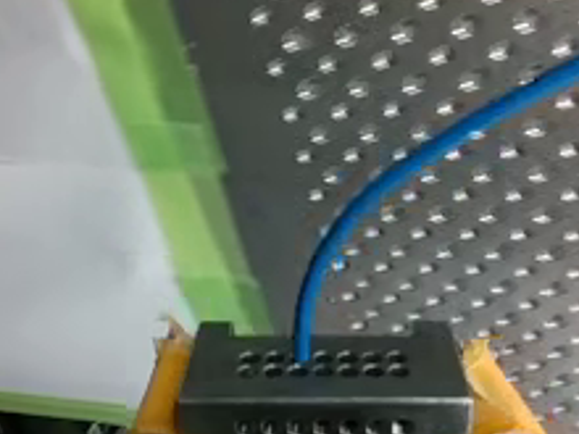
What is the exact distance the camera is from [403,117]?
0.29 metres

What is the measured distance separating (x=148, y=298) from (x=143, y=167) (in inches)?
3.58

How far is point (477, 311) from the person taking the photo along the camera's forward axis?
346 millimetres

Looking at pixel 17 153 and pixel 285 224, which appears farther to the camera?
pixel 17 153

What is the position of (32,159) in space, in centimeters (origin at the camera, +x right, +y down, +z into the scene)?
(-11.9, -2.7, 37.3)

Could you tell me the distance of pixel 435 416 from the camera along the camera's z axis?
0.11m

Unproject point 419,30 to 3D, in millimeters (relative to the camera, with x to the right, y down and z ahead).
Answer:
(43, -62, 267)

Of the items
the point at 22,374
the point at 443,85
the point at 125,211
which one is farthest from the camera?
the point at 22,374

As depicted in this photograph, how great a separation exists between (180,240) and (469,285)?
0.14 metres

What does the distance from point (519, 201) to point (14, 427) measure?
2.765ft

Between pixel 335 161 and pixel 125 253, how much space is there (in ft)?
0.44

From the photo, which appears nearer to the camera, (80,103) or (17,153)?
(80,103)

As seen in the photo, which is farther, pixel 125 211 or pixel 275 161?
pixel 125 211

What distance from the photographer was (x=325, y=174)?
0.32m

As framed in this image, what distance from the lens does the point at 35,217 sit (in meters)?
0.40

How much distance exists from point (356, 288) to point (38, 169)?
159 millimetres

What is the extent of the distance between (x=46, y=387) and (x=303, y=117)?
308 mm

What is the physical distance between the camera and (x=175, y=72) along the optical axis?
31.0 cm

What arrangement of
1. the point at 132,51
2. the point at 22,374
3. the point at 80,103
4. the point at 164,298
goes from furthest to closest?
the point at 22,374 → the point at 164,298 → the point at 80,103 → the point at 132,51

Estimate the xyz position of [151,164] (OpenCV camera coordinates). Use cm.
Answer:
(-6.0, -2.3, 34.7)

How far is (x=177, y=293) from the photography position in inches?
15.85

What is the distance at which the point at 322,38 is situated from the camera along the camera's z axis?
0.28 meters

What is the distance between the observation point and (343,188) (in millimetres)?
322
